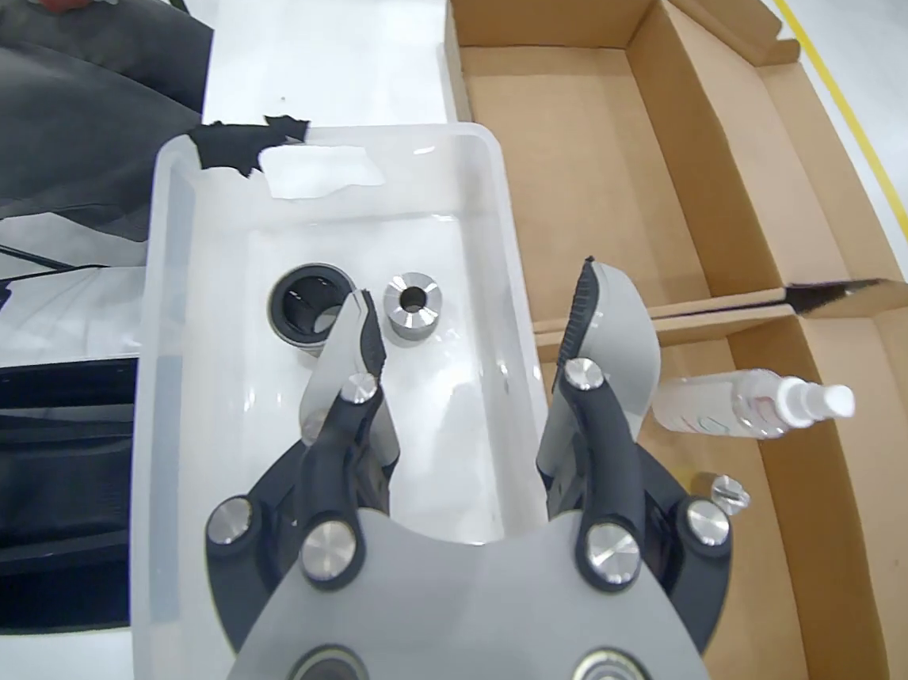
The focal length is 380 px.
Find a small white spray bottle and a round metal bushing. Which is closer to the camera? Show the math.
Small white spray bottle: at (737, 403), depth ≈ 21.4 cm
Round metal bushing: at (413, 307), depth ≈ 26.2 cm
Depths: 21.4 < 26.2
Answer: small white spray bottle
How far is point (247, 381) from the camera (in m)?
0.265
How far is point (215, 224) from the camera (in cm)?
28.7
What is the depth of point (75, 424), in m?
0.492
